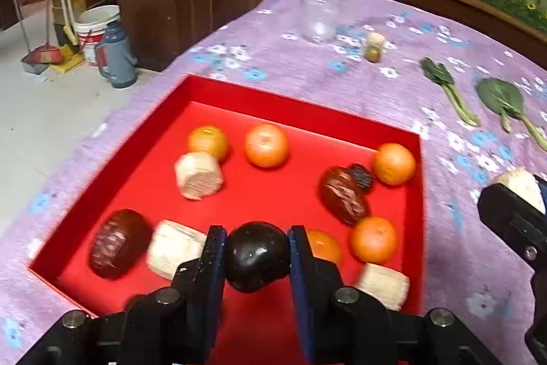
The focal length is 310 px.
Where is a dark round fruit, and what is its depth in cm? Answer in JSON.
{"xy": [256, 257], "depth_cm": 10.5}
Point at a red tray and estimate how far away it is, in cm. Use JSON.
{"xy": [299, 106], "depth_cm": 28.5}
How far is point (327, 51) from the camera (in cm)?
42.3
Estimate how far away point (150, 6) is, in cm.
143.4
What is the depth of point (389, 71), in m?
0.400
